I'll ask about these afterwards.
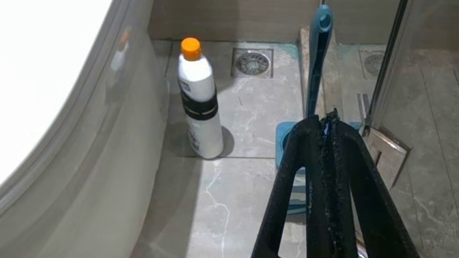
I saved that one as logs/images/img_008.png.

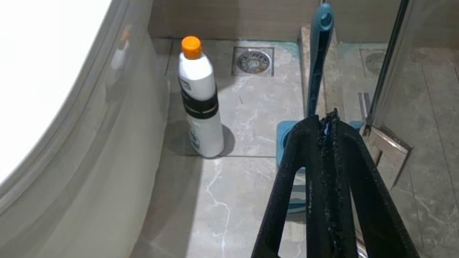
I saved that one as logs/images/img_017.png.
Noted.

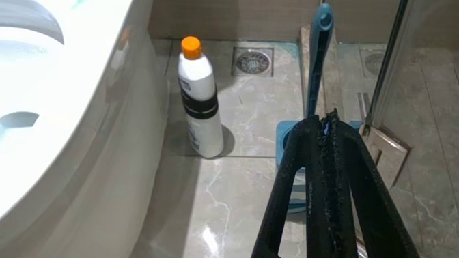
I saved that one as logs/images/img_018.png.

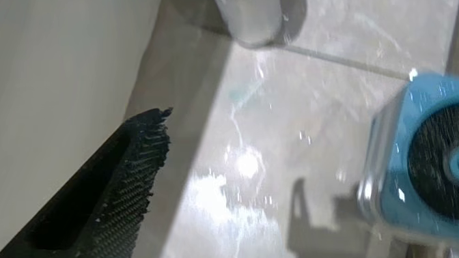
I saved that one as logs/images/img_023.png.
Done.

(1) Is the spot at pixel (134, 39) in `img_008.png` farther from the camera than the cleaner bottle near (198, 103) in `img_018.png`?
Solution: No
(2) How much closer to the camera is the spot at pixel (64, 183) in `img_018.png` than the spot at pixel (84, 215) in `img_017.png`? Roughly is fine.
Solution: 149 millimetres
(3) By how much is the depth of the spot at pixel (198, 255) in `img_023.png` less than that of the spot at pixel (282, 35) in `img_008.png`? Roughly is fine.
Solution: 684 millimetres
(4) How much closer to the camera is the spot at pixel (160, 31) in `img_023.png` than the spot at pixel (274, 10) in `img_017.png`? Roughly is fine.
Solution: 594 millimetres
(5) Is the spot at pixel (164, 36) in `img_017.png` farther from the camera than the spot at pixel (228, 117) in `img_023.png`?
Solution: Yes
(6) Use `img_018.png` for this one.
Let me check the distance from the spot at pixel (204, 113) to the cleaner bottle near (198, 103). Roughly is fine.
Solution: 28 millimetres
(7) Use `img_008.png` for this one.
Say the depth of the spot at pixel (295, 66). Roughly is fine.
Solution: 1043 millimetres
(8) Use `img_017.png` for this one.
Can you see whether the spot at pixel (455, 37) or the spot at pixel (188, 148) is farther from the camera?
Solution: The spot at pixel (188, 148)
